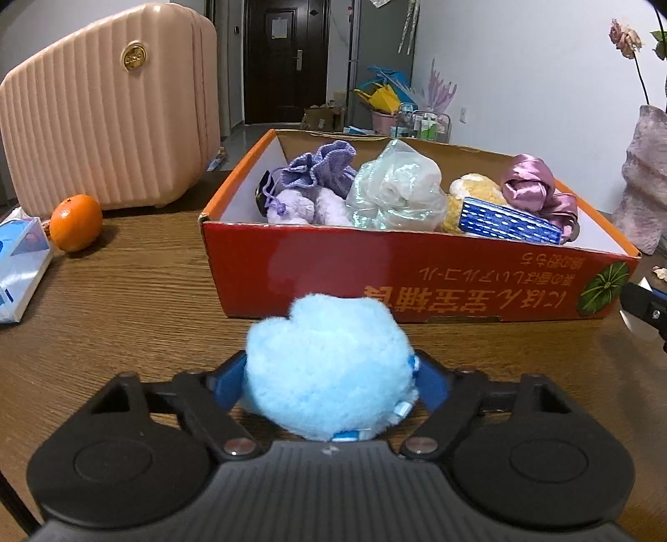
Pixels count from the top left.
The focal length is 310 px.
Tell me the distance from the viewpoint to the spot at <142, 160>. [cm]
26.0cm
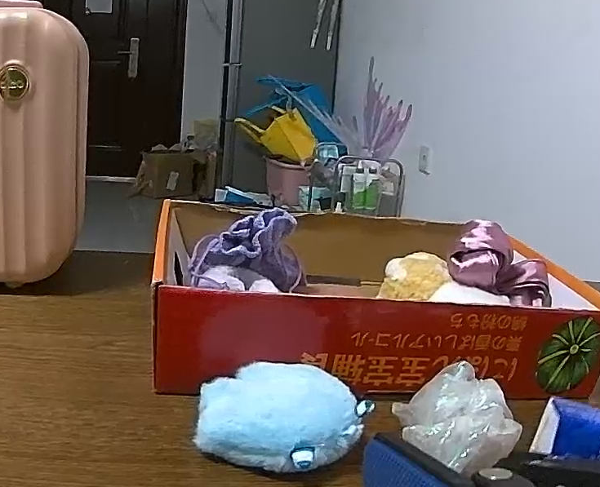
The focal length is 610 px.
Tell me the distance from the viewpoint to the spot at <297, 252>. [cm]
58.0cm
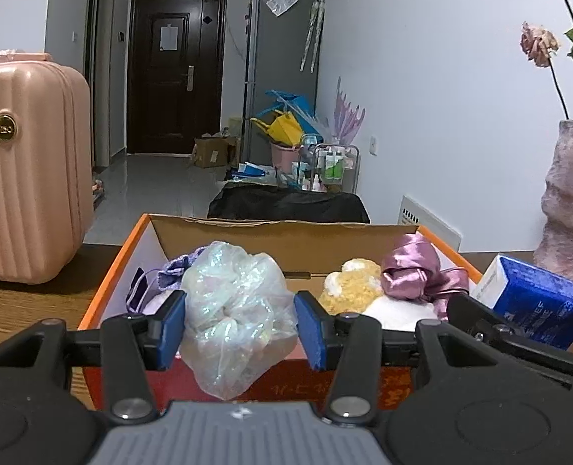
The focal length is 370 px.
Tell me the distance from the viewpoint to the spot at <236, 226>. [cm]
41.0cm
